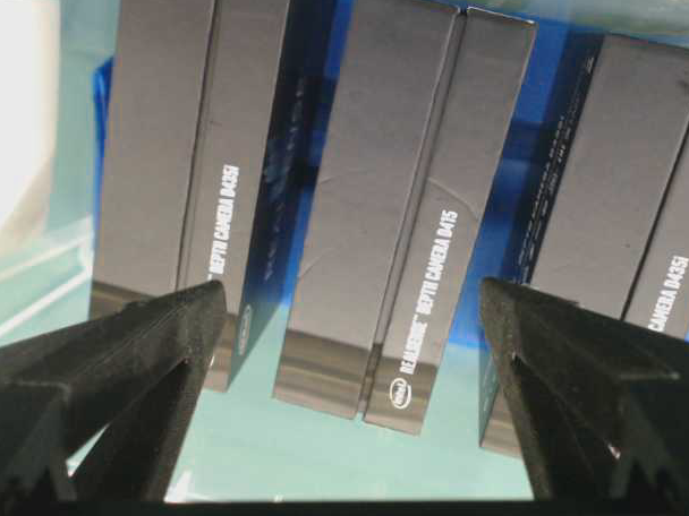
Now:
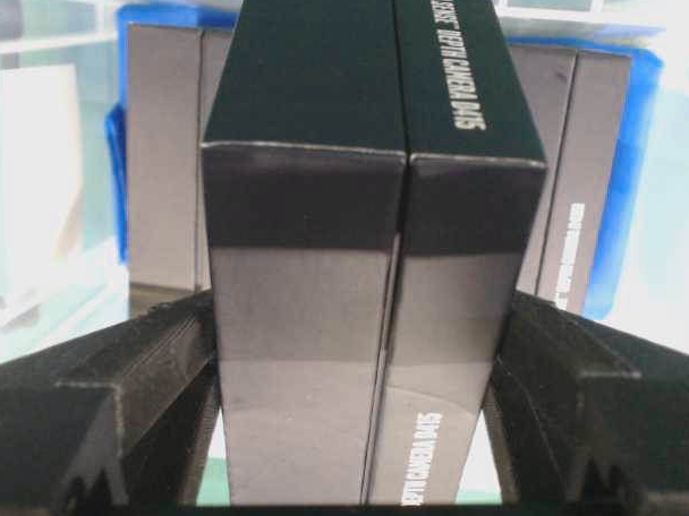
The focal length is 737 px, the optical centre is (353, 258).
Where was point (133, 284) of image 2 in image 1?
[96, 284]
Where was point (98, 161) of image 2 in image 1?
[79, 125]
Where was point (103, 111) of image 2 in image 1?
[93, 63]
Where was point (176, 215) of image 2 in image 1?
[160, 204]
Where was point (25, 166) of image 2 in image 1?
out of view
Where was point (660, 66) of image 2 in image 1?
out of view
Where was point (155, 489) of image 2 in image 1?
on the gripper
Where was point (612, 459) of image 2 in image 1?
on the gripper
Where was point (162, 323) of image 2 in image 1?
on the gripper
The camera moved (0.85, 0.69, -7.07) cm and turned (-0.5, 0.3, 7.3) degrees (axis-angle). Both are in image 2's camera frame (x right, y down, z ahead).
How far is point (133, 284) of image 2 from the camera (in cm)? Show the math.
Match in image 1: (96, 284)
Lens distortion: small
Corrected for the turn = (96, 284) rotated by (0.5, -0.3, -7.3) degrees = (97, 310)
Shift in x = 97 - 133 = -36 px
Pixels from centre = 97 - 353 = -256 px
Depth = (focal length * move right - pixels from centre * move ahead) / shift = (737 * 0.85 - (-256) * (-7.07)) / (-36) = (626.45 - 1809.92) / (-36) = -1183.47 / (-36) = 32.9 cm
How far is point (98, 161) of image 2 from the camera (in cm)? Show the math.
Match in image 1: (79, 125)
Lens distortion: small
Corrected for the turn = (79, 125) rotated by (0.5, -0.3, -7.3) degrees = (59, 154)
Shift in x = 59 - 98 = -39 px
Pixels from centre = 59 - 353 = -294 px
Depth = (focal length * move right - pixels from centre * move ahead) / shift = (737 * 0.85 - (-294) * (-7.07)) / (-39) = (626.45 - 2078.58) / (-39) = -1452.13 / (-39) = 37.2 cm
